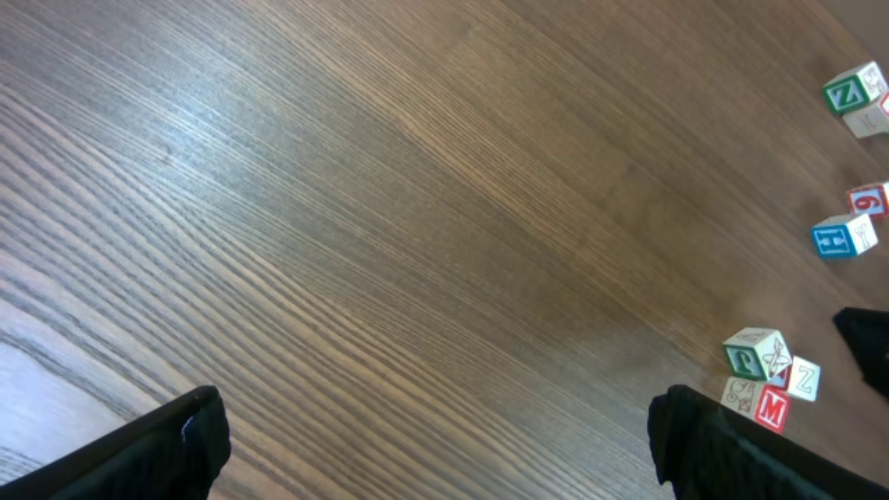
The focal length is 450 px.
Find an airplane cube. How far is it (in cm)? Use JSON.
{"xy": [856, 88], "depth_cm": 41.1}
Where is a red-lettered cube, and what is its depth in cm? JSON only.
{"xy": [866, 196], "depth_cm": 41.7}
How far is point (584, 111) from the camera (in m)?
0.351
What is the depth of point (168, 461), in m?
0.077
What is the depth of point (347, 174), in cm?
29.4
